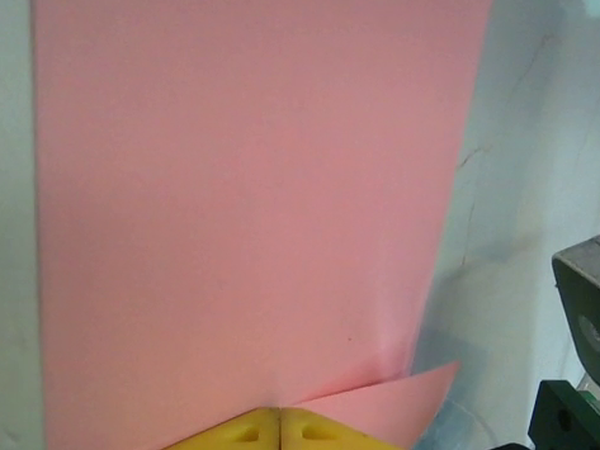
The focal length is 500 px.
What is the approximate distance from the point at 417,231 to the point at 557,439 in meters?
0.089

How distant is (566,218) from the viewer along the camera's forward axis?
0.866ft

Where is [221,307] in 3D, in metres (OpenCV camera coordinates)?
(-0.012, 0.013, 0.076)

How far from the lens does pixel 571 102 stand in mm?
213

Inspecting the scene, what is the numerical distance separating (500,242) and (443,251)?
0.171 ft

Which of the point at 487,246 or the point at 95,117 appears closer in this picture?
the point at 95,117

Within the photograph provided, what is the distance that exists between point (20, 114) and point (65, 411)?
3.5 centimetres

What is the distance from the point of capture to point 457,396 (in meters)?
0.188

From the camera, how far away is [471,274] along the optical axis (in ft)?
0.544

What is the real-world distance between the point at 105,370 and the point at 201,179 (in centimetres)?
2.8

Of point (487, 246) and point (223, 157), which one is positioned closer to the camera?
point (223, 157)

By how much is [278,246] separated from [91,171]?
3.6cm

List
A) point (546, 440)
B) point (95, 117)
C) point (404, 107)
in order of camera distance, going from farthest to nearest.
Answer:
point (546, 440), point (404, 107), point (95, 117)

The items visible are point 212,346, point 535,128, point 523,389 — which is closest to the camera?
point 212,346

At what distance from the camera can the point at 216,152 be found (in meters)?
0.068

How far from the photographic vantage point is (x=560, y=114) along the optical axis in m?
0.204

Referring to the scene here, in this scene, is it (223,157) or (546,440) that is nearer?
(223,157)

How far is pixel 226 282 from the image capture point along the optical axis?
0.248ft

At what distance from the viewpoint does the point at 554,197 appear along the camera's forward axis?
232 mm

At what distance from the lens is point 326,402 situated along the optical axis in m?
0.107

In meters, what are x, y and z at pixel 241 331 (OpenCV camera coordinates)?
(-0.010, 0.018, 0.081)

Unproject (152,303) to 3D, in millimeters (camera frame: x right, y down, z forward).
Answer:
(-20, 11, 65)

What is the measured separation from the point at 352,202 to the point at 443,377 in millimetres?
94
